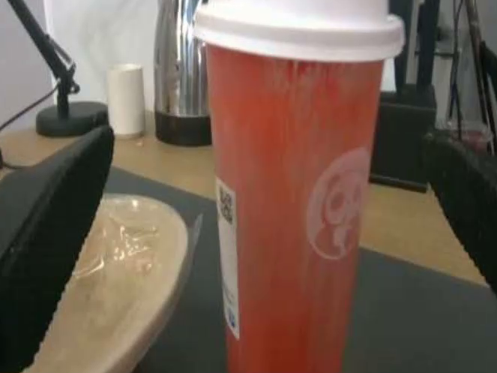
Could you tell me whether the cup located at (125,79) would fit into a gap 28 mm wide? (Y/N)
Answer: N
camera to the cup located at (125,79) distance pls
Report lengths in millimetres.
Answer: 666 mm or so.
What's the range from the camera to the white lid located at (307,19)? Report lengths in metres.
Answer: Roughly 0.13 m from the viewpoint.
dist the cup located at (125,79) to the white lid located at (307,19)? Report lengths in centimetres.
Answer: 58 cm or so.
